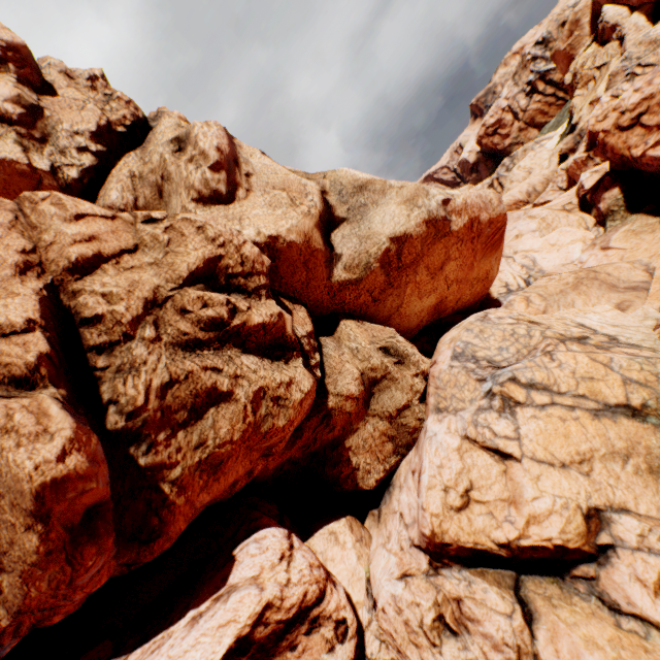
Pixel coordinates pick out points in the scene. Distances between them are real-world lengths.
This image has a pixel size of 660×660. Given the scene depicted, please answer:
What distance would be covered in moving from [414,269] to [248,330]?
20.1 feet

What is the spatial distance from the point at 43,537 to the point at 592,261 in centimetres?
1925

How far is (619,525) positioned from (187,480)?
9139 millimetres

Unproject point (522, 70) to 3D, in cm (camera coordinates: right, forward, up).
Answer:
(4069, 6981, 5487)

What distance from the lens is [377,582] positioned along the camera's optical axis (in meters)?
8.95

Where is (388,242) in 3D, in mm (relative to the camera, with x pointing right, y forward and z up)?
(1824, 10328, 2727)

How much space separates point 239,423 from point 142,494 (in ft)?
8.39

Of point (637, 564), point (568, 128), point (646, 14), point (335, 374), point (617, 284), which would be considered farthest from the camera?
point (568, 128)

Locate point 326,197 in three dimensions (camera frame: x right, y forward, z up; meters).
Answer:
(-0.12, 10.52, 4.22)

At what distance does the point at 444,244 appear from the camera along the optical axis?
34.9 ft

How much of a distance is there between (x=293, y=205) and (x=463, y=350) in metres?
6.75

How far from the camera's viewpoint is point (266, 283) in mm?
8609

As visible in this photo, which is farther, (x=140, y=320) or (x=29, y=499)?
(x=140, y=320)

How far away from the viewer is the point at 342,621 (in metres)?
8.61

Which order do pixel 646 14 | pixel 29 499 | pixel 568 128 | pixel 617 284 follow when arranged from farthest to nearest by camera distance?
1. pixel 568 128
2. pixel 646 14
3. pixel 617 284
4. pixel 29 499

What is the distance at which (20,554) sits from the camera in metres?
5.27

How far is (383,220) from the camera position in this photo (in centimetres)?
1033

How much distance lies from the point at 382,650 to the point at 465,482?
218 inches

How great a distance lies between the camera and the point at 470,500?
7672 mm

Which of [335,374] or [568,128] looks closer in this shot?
[335,374]

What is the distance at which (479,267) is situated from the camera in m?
12.0

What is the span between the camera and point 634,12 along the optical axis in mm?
20938

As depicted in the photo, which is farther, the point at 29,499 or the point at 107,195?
the point at 107,195
